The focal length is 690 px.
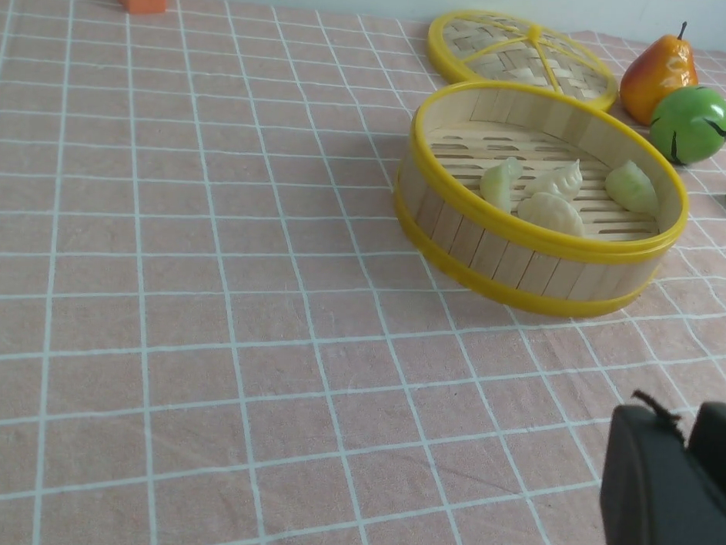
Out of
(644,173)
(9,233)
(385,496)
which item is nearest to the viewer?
(385,496)

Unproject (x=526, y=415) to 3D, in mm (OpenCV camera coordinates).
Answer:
(102, 89, 427)

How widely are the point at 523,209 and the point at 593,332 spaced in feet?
0.347

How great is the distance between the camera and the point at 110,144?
1.738 ft

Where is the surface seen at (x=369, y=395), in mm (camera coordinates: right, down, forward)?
(4, 72, 410)

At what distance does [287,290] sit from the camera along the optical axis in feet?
1.505

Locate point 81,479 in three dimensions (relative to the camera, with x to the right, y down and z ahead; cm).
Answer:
(-13.1, 9.7, 33.5)

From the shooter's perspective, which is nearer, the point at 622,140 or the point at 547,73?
the point at 622,140

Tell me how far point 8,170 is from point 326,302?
9.06 inches

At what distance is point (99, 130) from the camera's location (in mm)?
540

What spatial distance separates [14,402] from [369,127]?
1.276ft

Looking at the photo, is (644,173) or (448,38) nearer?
(644,173)

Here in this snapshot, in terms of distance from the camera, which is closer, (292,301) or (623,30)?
(292,301)

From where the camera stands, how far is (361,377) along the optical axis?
41.8 cm

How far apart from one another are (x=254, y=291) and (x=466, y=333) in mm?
144

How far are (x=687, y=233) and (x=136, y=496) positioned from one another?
0.534 m

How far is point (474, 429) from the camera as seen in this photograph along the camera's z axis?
0.409 metres

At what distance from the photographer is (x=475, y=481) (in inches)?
15.07

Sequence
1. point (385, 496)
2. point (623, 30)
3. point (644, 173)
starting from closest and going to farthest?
point (385, 496), point (644, 173), point (623, 30)

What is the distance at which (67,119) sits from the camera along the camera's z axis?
540mm

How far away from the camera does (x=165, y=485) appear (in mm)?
342

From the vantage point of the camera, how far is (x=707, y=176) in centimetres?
74.2
